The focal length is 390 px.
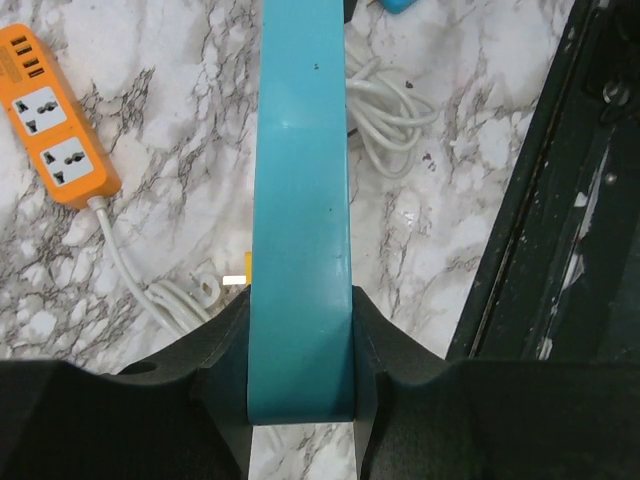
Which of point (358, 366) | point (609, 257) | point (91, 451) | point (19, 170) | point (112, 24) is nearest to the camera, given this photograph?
point (91, 451)

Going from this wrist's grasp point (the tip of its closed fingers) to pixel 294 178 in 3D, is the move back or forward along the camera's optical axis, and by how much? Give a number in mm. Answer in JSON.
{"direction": "back", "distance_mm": 18}

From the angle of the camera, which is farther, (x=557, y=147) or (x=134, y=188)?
(x=557, y=147)

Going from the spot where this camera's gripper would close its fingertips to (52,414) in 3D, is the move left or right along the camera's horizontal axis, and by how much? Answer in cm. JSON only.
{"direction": "left", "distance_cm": 1.9}

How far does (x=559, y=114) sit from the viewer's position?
435 millimetres

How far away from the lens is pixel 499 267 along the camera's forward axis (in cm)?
40.8

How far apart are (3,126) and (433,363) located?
0.439 metres

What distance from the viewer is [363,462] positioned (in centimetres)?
8.8

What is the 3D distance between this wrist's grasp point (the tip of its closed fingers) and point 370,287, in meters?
0.244

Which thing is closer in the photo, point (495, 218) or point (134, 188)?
point (134, 188)

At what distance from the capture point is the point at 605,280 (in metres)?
0.418

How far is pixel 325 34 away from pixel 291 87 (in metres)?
0.028

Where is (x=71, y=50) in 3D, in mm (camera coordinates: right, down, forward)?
(-239, -185, 368)

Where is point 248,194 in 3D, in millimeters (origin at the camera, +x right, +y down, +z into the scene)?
(-72, -48, 378)

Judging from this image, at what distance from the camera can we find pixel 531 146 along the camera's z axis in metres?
0.427

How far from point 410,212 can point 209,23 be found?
0.277m

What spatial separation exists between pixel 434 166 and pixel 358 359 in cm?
34.2

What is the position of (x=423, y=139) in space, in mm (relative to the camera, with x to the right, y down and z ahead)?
(104, -110, 408)

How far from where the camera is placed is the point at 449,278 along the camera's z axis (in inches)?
15.66

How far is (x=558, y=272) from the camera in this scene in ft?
1.361

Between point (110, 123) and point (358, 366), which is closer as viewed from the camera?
point (358, 366)

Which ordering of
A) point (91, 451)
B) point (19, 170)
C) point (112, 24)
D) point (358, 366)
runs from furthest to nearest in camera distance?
point (112, 24)
point (19, 170)
point (358, 366)
point (91, 451)

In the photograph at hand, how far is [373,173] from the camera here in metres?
0.397

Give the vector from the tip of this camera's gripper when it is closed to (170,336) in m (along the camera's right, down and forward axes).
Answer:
(-0.133, 0.065, 0.208)

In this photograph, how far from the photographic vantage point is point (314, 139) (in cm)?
13.6

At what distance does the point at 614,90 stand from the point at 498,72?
13.9 centimetres

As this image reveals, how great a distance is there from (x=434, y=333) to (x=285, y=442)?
0.177m
